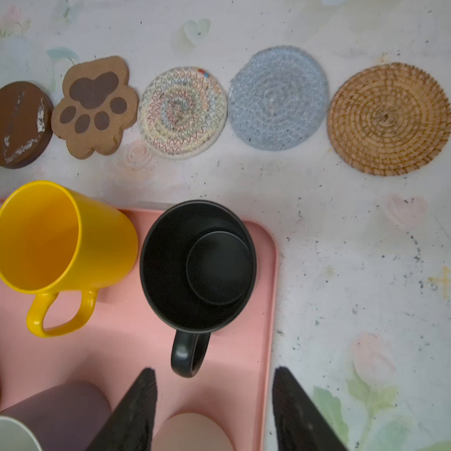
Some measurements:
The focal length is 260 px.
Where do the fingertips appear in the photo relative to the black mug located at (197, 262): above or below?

below

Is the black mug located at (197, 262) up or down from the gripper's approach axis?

down

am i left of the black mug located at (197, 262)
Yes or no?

no

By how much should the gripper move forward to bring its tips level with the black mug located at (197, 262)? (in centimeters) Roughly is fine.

about 16 cm

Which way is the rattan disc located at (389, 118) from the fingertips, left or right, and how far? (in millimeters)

174 mm to the right

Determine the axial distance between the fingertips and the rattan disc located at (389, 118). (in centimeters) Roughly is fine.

about 21 cm

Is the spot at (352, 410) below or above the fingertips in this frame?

below

